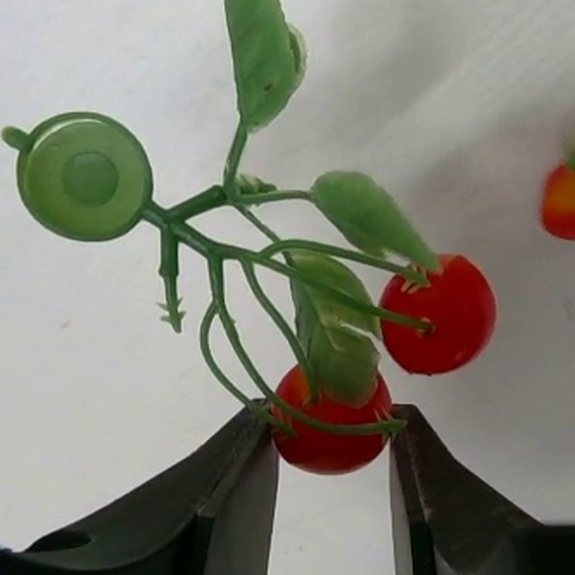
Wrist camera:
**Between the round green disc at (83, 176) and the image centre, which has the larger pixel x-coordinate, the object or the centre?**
the centre

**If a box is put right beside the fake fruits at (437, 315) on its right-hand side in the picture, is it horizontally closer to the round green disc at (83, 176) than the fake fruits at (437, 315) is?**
no

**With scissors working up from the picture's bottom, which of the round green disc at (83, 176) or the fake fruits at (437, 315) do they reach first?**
the fake fruits

